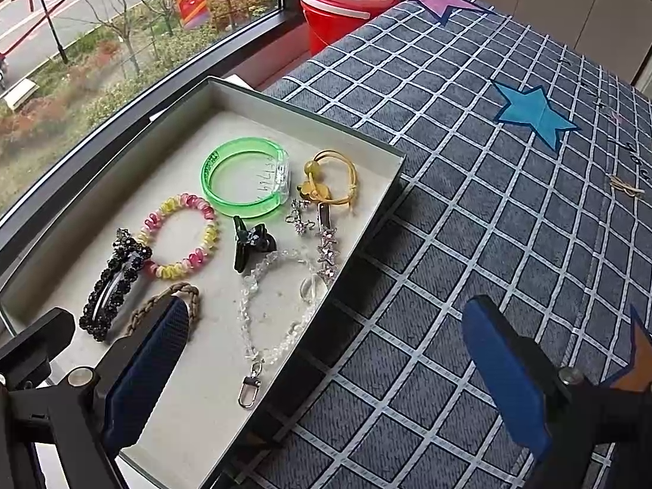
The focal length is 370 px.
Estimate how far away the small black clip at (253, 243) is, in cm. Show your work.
Actual size ≈ 2.9 cm
Endpoints: (236, 244), (276, 243)
Size in the image = √((276 − 236)² + (244 − 243)²) = 40 px
Depth = focal length × actual size ÷ size in the image = 370 × 2.9 ÷ 40 = 26.8 cm
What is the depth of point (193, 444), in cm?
18.0
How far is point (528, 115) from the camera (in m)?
0.377
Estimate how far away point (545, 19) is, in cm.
111.2
